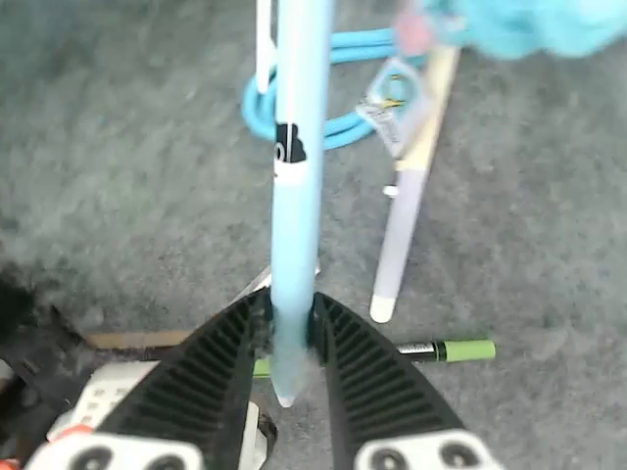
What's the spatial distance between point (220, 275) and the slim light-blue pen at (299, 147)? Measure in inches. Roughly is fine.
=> Around 5 inches.
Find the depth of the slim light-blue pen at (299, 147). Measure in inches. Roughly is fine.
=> 4 inches, roughly.
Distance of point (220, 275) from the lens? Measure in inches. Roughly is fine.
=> About 9 inches from the camera.
